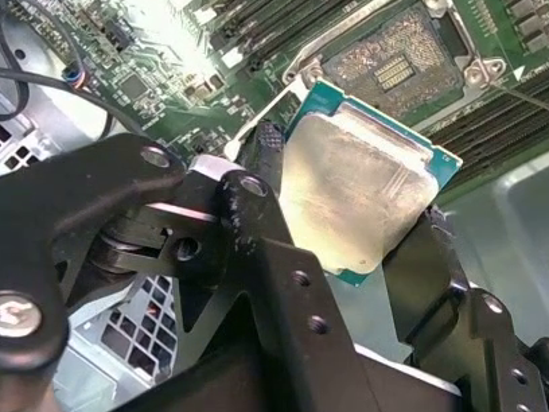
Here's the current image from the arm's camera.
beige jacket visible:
no
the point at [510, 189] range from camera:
305 mm
